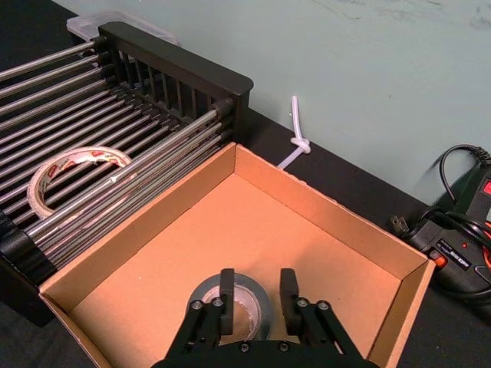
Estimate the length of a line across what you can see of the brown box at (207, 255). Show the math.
Real size ≈ 25.0 cm
Edge pixels: (80, 256), (422, 254)
Apparent size = √((422 - 80)² + (256 - 254)²) = 342 px
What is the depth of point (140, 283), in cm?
23.8
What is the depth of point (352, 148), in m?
0.347
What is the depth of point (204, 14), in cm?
38.7
